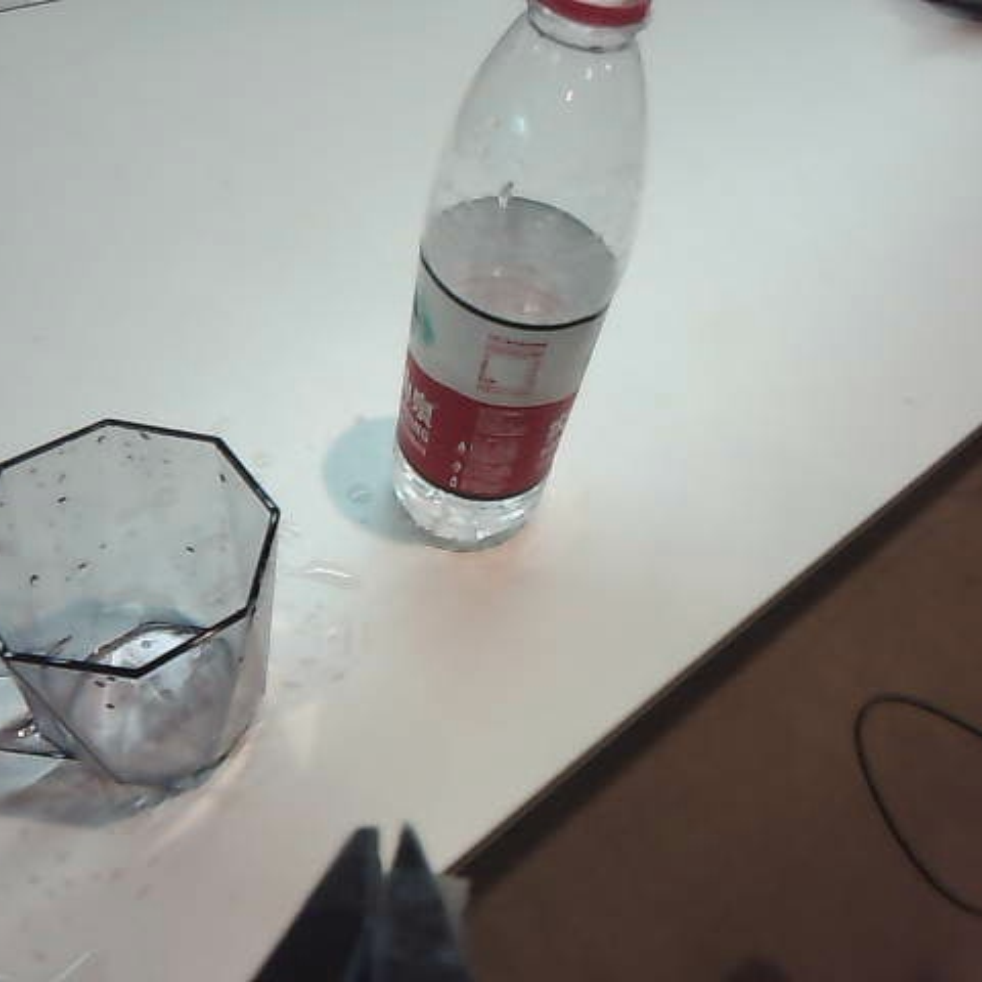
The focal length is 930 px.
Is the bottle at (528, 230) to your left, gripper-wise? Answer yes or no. No
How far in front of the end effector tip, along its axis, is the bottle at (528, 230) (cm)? 20.8 centimeters
